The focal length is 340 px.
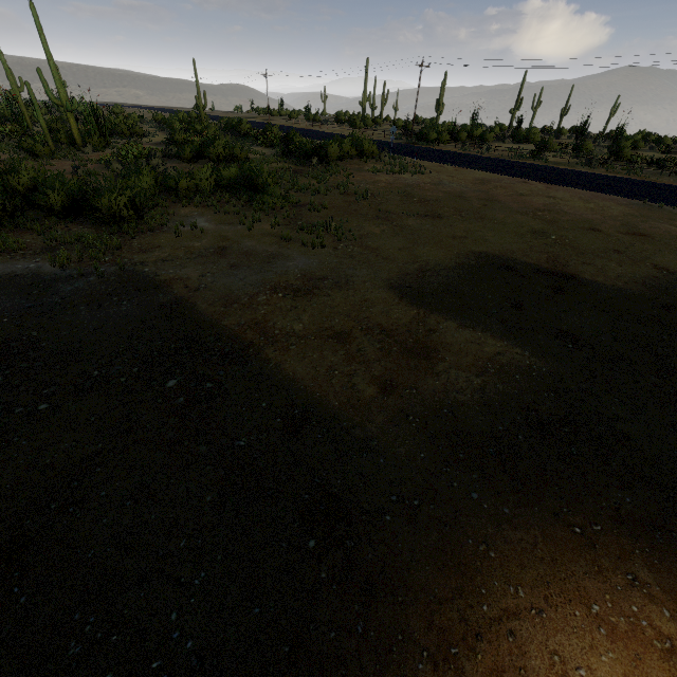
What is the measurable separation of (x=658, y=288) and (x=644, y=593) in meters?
10.3

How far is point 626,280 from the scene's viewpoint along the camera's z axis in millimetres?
10773

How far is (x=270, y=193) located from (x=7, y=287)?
11.2 metres

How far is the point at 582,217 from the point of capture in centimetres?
1664

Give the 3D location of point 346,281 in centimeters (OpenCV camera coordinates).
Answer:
(24, -170, 1019)

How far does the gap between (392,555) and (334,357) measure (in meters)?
3.97

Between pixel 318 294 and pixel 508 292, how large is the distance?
5.60m

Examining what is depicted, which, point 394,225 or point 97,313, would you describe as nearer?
point 97,313

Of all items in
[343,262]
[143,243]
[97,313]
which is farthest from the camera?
[143,243]

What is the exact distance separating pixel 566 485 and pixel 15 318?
466 inches

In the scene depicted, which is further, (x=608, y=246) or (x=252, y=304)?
(x=608, y=246)

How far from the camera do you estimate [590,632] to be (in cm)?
341

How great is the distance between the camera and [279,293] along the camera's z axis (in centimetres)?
947

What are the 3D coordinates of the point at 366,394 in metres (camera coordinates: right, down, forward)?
(0.52, 1.04, 6.33)

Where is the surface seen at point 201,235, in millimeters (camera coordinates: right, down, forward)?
(-5542, -4173, 13695)

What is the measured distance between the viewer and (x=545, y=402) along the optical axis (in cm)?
620

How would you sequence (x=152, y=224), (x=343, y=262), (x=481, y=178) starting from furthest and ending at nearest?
(x=481, y=178), (x=152, y=224), (x=343, y=262)

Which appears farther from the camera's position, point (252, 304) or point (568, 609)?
point (252, 304)

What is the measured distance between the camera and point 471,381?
6652 mm

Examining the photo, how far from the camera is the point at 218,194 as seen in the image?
18812 mm

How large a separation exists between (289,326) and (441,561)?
564cm

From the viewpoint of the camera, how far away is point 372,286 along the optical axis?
991 centimetres

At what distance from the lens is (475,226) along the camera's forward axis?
15188 millimetres
